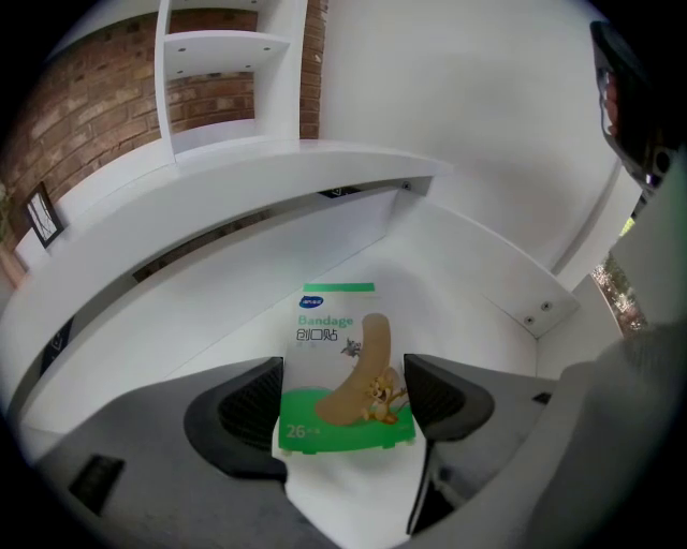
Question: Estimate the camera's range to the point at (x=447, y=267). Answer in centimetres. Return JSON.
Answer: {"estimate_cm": 21.3}

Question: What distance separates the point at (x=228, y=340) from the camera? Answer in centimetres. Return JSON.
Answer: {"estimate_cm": 12.1}

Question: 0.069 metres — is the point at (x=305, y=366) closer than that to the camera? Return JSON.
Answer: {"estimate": false}

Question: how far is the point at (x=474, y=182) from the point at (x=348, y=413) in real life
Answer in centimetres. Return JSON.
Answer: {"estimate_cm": 60.4}

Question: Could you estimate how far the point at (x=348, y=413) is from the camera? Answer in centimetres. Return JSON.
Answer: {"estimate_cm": 7.3}

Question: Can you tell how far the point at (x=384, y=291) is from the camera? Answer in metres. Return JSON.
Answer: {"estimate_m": 0.183}

